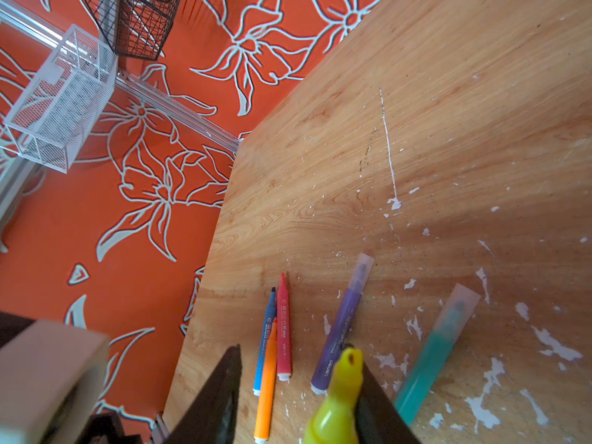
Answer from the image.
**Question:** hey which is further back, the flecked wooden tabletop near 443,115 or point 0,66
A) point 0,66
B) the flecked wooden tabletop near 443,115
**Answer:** A

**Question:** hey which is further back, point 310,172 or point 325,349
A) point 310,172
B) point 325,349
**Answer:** A

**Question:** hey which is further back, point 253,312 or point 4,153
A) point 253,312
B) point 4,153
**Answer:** B

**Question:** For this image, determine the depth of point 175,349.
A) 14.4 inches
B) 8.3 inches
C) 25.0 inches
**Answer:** C

